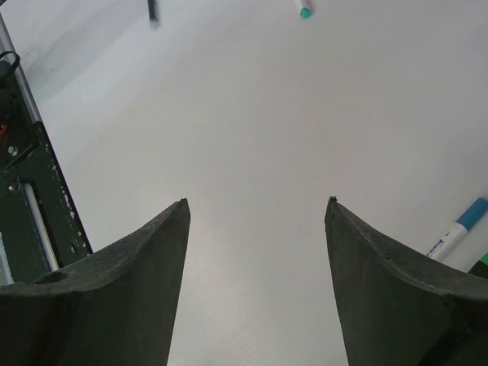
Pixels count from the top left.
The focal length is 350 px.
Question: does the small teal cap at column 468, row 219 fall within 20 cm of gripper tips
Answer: no

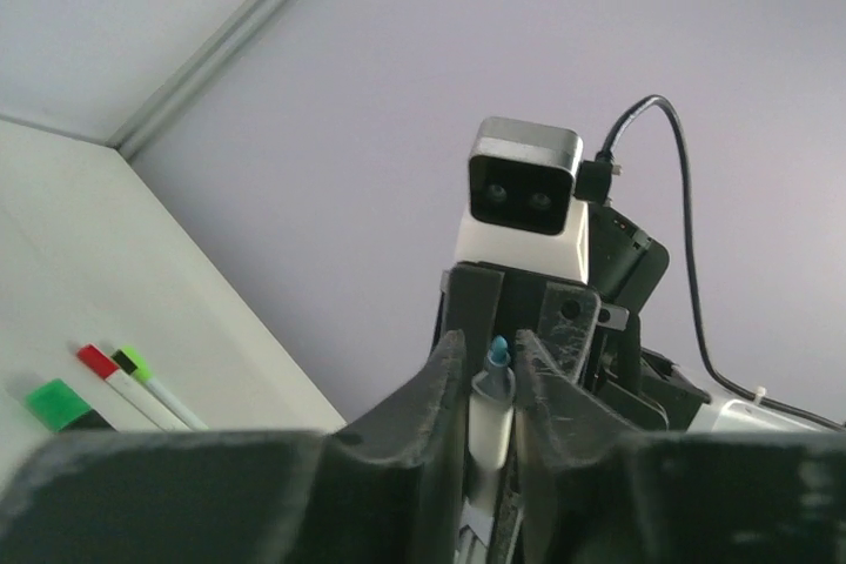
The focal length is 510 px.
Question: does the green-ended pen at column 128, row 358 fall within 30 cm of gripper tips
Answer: no

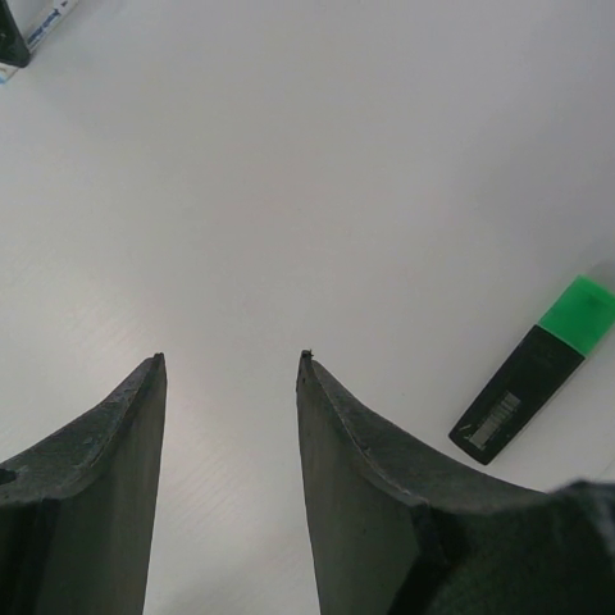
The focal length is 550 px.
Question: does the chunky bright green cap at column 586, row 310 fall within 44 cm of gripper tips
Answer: yes

